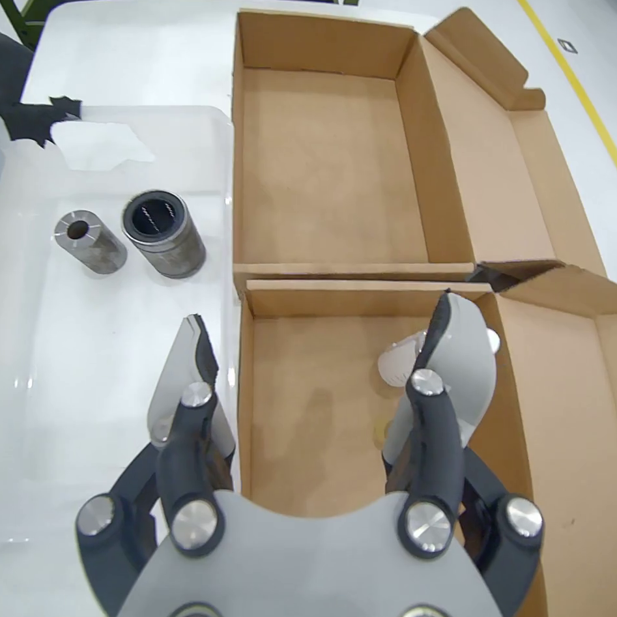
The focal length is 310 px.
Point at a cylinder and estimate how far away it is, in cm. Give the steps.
Position in the image: (175, 238)
Edge pixels: (142, 193), (184, 277)
Span in pixels = √((184 - 142)² + (277 - 193)²) = 94 px
Actual span ≈ 8.0 cm
Depth = focal length × actual span / span in pixels = 310 × 8.0 / 94 = 26.4 cm
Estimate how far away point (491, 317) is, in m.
0.272
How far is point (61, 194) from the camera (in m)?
0.304
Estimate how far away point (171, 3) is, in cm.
40.8
